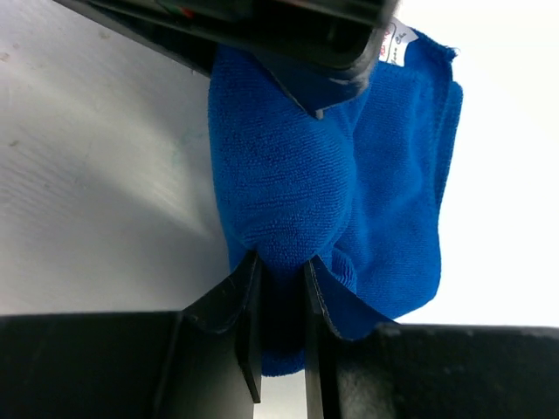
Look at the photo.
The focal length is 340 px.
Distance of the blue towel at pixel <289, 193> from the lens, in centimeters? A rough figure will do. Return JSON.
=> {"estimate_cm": 12}
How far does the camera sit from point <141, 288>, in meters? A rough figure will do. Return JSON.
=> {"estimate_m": 0.16}
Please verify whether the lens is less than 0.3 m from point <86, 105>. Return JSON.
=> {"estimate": true}
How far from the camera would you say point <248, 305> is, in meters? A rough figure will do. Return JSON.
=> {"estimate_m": 0.08}
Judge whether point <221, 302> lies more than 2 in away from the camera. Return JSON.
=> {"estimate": true}
